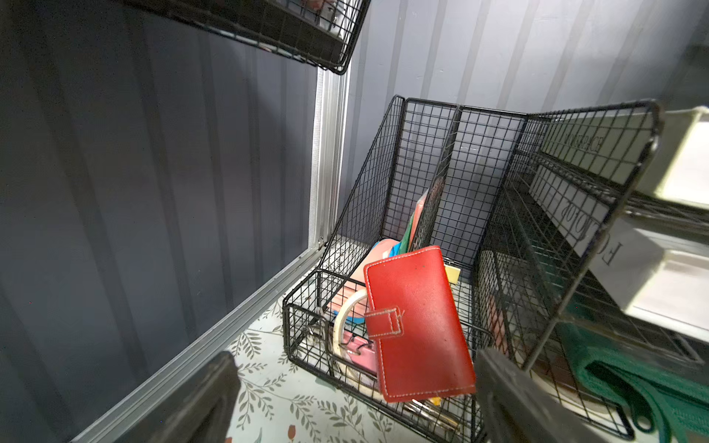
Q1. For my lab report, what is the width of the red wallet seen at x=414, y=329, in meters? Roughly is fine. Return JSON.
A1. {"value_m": 0.07}

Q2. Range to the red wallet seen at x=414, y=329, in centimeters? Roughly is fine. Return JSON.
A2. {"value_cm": 20}

